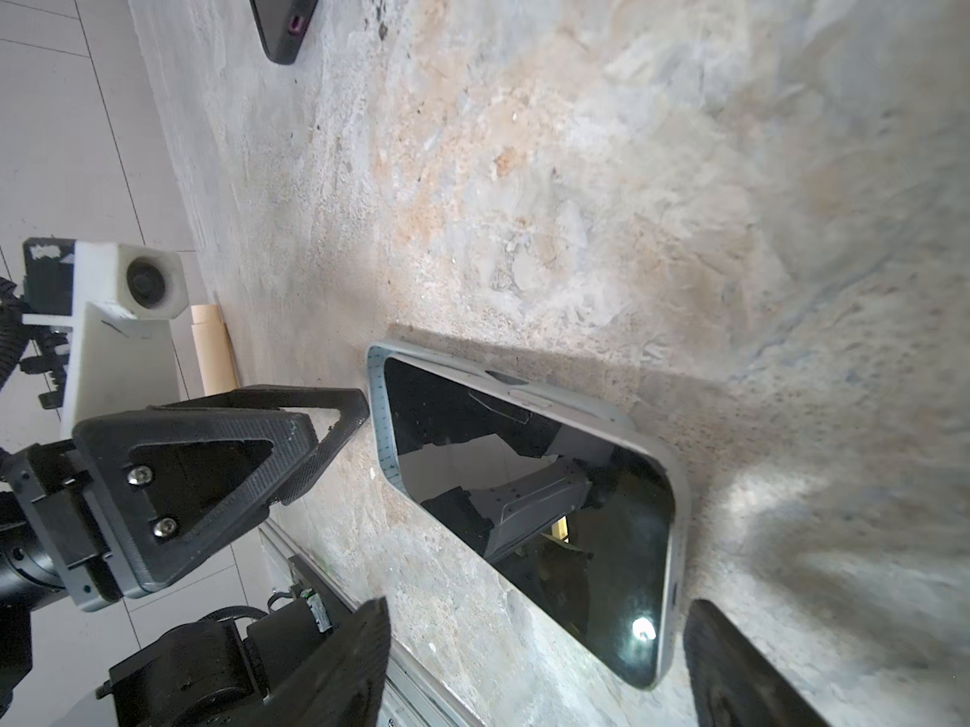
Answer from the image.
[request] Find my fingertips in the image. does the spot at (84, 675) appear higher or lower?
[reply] lower
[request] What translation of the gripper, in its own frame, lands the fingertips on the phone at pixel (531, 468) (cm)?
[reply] right 0.2cm; up 1.2cm; forward 4.0cm
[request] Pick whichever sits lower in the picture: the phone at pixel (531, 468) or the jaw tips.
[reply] the jaw tips
